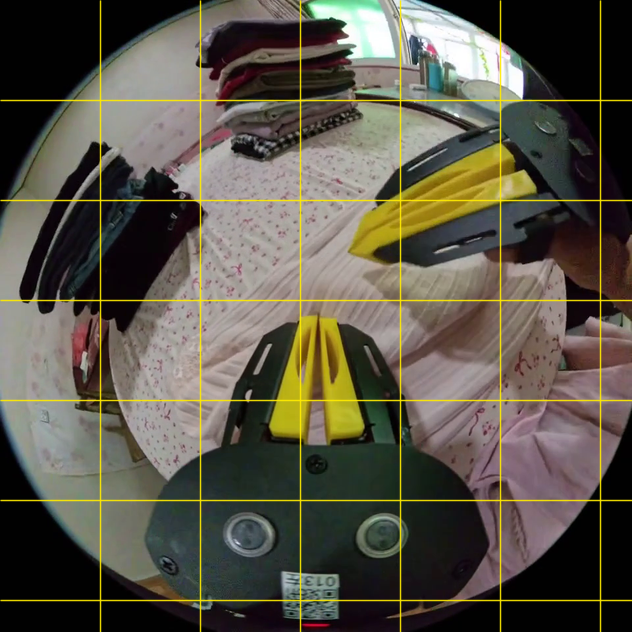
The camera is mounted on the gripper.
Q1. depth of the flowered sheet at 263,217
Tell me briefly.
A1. Roughly 28.9 cm.

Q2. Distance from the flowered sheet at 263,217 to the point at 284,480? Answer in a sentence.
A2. They're about 34.7 cm apart.

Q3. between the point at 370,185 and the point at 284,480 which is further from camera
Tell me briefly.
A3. Probably the point at 370,185.

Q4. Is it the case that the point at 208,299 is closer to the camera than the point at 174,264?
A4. Yes

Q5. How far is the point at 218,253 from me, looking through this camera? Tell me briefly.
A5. Maybe 29.1 cm.

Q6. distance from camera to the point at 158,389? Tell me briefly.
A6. Roughly 24.9 cm.

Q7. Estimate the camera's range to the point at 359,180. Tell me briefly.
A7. Looks like 26.4 cm.

